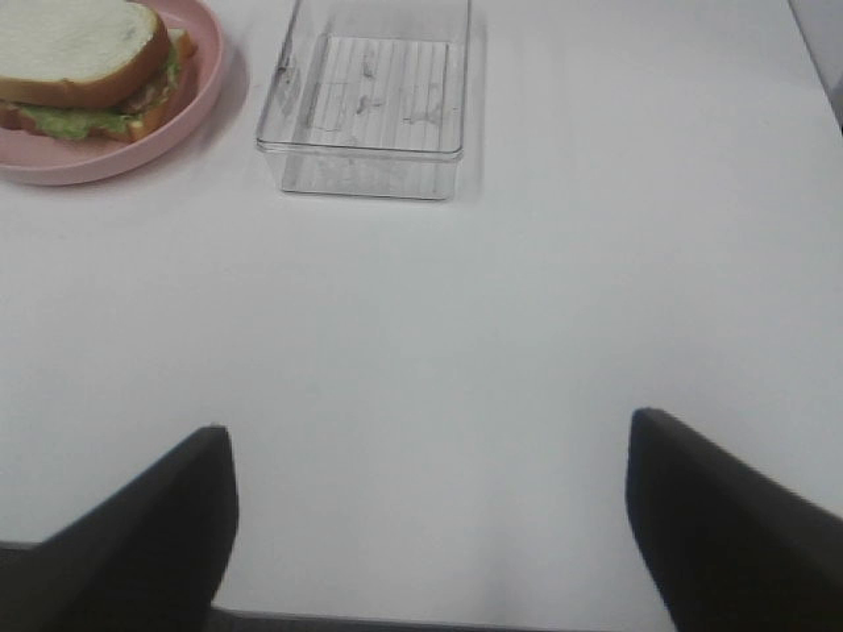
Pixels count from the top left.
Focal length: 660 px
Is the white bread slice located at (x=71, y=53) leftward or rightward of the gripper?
Left, as far as I can tell.
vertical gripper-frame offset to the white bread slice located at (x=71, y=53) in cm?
Roughly 6.3 centimetres up.
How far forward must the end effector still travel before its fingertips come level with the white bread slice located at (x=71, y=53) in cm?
37.4 centimetres more.
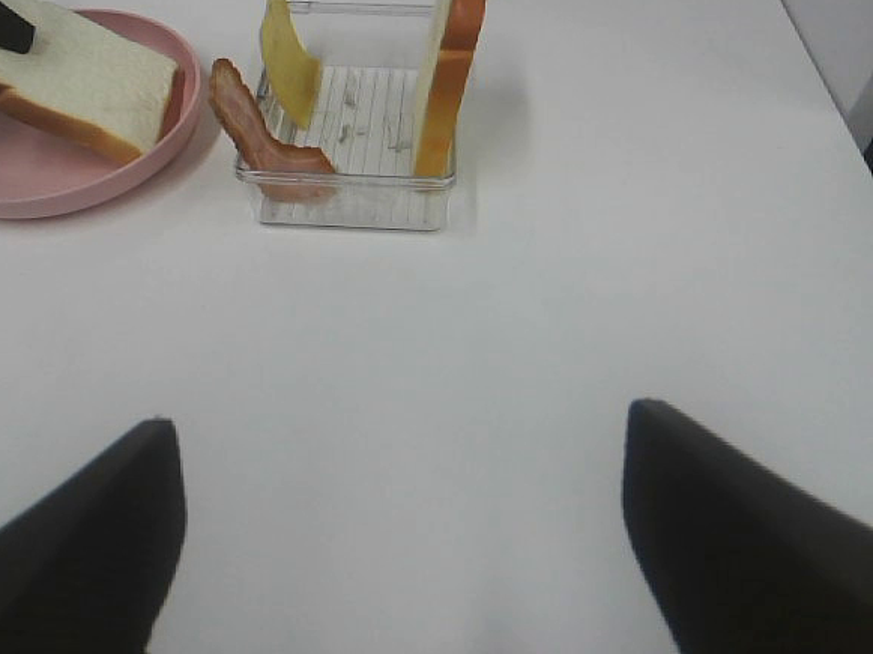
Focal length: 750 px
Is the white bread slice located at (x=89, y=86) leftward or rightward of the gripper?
Left, as far as I can tell.
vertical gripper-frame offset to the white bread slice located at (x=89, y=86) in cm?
Roughly 0.7 centimetres up.
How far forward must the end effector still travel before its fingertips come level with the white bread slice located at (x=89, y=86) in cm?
39.6 centimetres more.
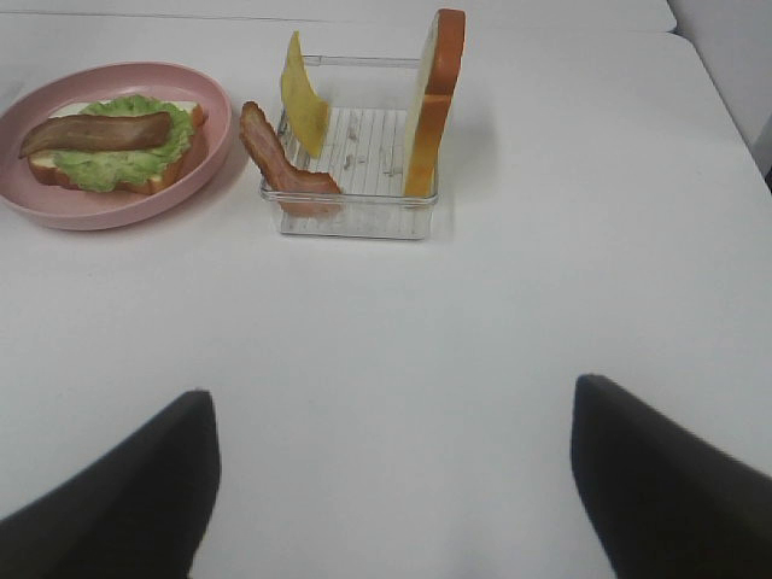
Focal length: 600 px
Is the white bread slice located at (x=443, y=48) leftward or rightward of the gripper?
Right, as far as I can tell.
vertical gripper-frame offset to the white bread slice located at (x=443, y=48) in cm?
Roughly 6.4 centimetres up.
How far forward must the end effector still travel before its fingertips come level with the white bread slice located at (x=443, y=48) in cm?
33.3 centimetres more.
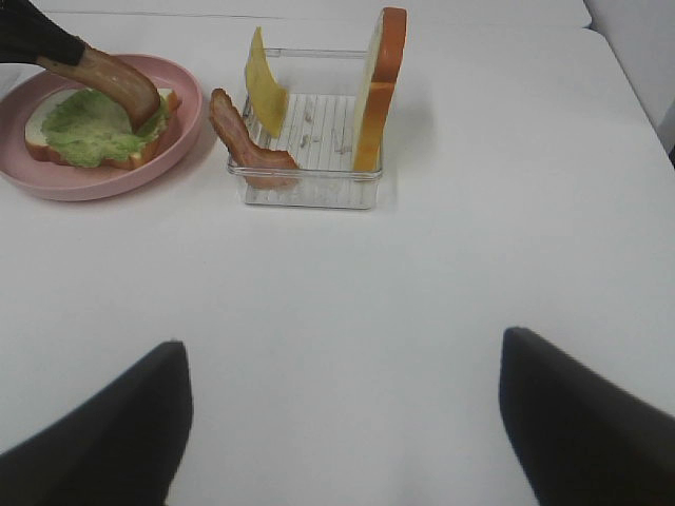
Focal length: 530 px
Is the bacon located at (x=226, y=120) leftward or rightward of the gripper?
Left, as far as I can tell.
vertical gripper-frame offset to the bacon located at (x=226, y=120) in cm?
Roughly 0.4 centimetres up.
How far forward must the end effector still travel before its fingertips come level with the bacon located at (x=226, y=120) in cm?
34.2 centimetres more.
